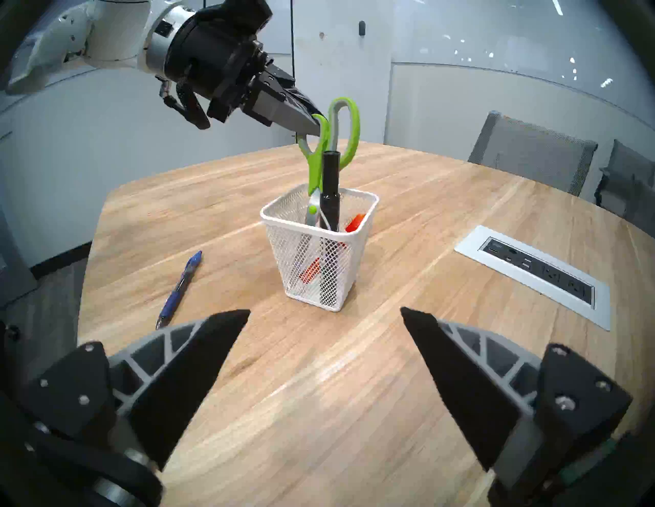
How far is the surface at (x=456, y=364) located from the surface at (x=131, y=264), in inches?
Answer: Around 16.7 in, point to point.
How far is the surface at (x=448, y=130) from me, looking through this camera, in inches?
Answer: Maybe 92.7 in.
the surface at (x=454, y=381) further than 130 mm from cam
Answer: No.
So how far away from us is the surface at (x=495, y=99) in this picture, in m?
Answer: That's 1.920 m.
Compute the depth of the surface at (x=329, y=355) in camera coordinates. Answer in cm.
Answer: Estimated at 22.8 cm.
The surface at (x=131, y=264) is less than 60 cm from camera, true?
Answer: Yes.
